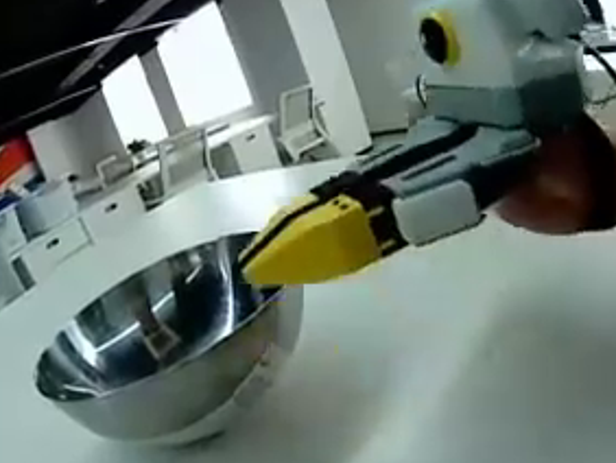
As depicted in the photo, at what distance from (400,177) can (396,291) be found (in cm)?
22.2

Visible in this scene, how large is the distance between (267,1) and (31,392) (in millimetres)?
4421

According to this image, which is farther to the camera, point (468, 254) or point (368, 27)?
point (368, 27)

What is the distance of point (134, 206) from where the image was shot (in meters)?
2.540

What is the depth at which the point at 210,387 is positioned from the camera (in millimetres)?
222

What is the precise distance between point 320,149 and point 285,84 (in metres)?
1.097

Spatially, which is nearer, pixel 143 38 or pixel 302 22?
pixel 302 22

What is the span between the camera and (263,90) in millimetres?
4686

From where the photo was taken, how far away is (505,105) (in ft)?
0.590

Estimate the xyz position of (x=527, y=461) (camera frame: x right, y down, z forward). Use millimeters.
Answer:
(110, 109, 188)

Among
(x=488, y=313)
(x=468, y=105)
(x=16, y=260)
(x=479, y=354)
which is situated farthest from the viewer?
(x=16, y=260)

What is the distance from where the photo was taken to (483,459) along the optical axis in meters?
0.200

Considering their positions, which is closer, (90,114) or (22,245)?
(22,245)

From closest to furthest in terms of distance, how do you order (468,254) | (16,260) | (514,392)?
(514,392), (468,254), (16,260)

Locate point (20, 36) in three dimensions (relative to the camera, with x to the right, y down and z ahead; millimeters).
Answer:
(-2958, -2231, 3873)

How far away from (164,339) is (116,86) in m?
6.967

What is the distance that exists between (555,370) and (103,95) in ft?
24.328

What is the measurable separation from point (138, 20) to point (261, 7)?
6.825 feet

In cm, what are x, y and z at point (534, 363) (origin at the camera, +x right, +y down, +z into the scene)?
(14.1, 7.7, 25.4)

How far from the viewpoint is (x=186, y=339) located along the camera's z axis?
1.102 feet

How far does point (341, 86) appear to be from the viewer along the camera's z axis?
4560 mm

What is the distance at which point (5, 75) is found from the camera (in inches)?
176.27

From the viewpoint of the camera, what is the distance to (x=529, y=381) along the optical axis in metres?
0.241
